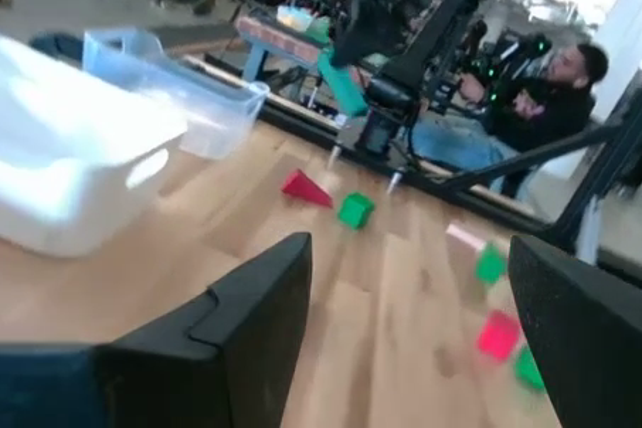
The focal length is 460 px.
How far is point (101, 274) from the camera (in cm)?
32.1
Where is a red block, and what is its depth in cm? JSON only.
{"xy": [502, 330], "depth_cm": 42.9}
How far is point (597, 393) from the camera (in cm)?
7.4
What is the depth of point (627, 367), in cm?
6.7
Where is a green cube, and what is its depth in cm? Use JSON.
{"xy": [356, 209], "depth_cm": 55.1}
